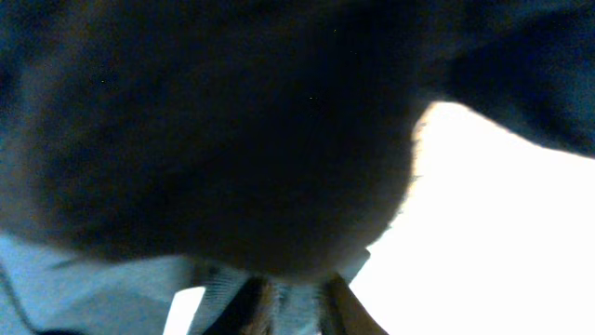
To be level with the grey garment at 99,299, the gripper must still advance 2 cm.
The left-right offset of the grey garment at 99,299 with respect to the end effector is 8 cm to the left.
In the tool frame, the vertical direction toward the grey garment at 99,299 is down.
